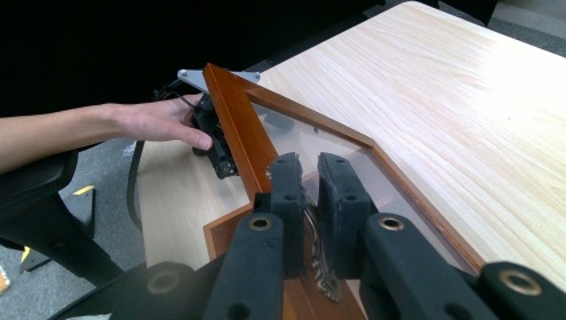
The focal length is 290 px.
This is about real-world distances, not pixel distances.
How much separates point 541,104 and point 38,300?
1727 millimetres

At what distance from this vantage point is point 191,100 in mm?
363

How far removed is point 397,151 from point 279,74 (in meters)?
0.27

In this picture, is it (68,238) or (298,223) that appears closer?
(298,223)

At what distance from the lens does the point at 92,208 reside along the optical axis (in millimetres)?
1461

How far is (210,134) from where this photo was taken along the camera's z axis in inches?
13.59

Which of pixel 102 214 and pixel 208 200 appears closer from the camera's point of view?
pixel 208 200

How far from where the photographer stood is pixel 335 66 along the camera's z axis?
1.654 feet

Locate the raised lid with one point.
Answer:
(234, 126)

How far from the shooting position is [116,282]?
1.691ft

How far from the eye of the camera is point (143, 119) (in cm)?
34.8

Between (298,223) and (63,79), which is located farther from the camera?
(63,79)

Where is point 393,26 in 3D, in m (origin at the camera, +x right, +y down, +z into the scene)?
(0.204, -0.247, 0.533)

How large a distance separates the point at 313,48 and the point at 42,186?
0.48m

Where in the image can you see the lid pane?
[334,151]

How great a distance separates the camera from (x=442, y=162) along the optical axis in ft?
1.10

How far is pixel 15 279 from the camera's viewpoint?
131.0 cm

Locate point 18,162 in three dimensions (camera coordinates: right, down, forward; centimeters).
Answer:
(-33.2, 0.3, 36.1)

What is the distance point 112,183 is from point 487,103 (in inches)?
65.87
